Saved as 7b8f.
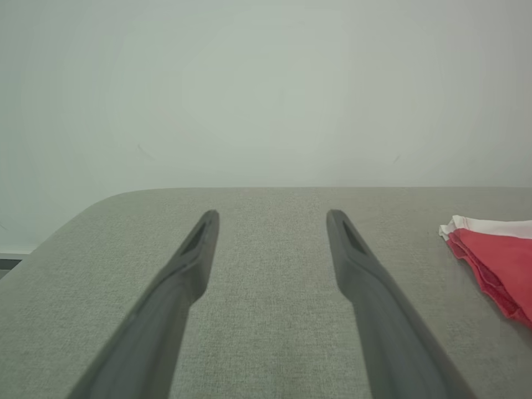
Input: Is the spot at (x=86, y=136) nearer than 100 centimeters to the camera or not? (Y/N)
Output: Y.
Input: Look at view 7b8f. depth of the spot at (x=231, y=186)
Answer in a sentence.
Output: Looking through the camera, the spot at (x=231, y=186) is about 66.3 centimeters away.
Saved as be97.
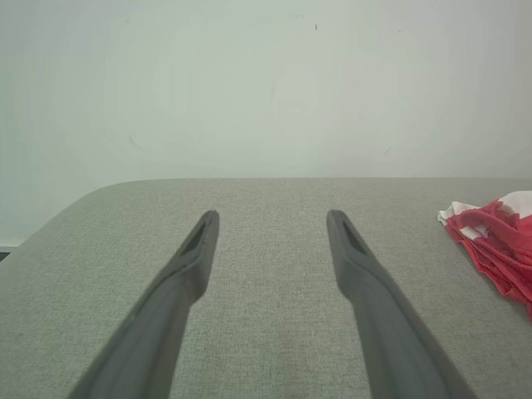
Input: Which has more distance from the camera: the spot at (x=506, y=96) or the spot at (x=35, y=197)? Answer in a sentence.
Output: Between the spot at (x=35, y=197) and the spot at (x=506, y=96), the greater distance from the camera belongs to the spot at (x=35, y=197).
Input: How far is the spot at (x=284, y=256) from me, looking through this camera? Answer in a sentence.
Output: Relative to the camera, the spot at (x=284, y=256) sits at a depth of 28.5 centimeters.
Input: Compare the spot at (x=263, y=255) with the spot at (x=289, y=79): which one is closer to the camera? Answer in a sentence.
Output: Comparing the spot at (x=263, y=255) with the spot at (x=289, y=79), the nearer to the camera is the spot at (x=263, y=255).
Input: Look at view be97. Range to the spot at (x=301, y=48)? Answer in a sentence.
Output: The camera sees the spot at (x=301, y=48) at a depth of 55.2 centimeters.
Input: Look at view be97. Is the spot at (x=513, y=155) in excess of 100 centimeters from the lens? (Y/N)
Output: N.
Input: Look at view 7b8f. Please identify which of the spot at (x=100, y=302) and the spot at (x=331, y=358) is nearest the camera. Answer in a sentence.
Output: Depth-wise, of the spot at (x=100, y=302) and the spot at (x=331, y=358), the nearer is the spot at (x=331, y=358).
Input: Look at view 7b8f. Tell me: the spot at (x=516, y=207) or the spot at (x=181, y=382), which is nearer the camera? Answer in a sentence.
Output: Of the spot at (x=516, y=207) and the spot at (x=181, y=382), nearest the camera position is the spot at (x=181, y=382).
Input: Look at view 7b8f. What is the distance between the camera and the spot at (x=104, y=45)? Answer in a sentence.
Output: The estimated depth of the spot at (x=104, y=45) from the camera is 54.9 centimeters.
